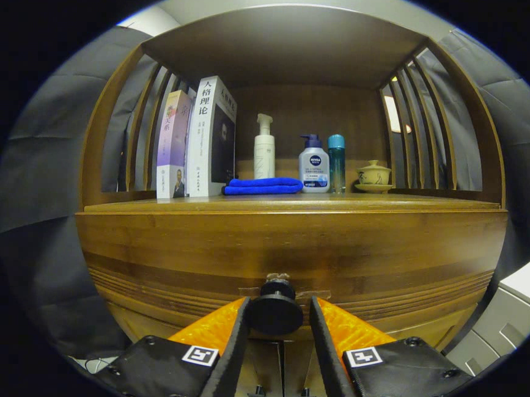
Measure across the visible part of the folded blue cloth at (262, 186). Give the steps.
Actual size ≈ 13.6 cm
Edge pixels: (224, 187), (303, 185)
Size in pixels = √((303 - 224)² + (187 - 185)²) = 79 px
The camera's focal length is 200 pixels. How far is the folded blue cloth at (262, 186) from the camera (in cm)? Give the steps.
Depth = focal length × actual size / size in pixels = 200 × 13.6 / 79 = 34.4 cm
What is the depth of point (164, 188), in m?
0.289
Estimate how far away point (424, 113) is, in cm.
26.9
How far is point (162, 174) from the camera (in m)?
0.285
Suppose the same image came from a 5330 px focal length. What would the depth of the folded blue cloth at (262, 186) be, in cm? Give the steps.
Depth = focal length × actual size / size in pixels = 5330 × 13.6 / 79 = 917.6 cm
